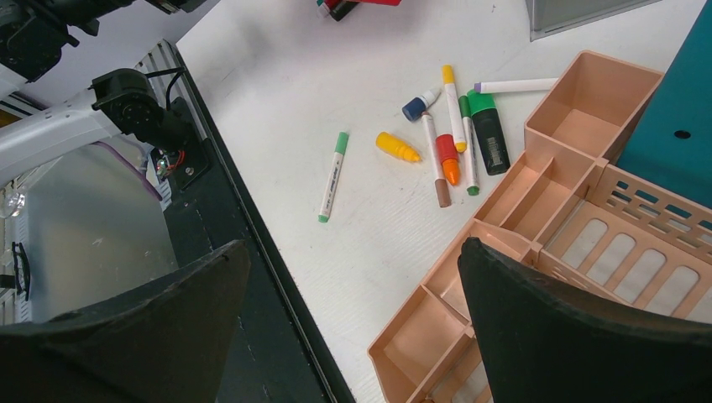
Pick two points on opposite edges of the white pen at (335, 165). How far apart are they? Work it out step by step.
Physical size ≈ 12.1 cm
Edges: (322, 221), (344, 132)
Size in the image = sqrt((344 - 322)^2 + (221 - 132)^2) = 92 px
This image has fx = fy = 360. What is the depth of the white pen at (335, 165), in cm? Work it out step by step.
Depth = focal length * physical size / size in the image = 360 * 12.1 / 92 = 47.3 cm
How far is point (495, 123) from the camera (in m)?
0.384
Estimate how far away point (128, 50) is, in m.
0.760
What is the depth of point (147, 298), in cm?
8.5
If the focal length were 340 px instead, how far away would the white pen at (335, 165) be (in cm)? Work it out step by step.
Depth = focal length * physical size / size in the image = 340 * 12.1 / 92 = 44.7 cm
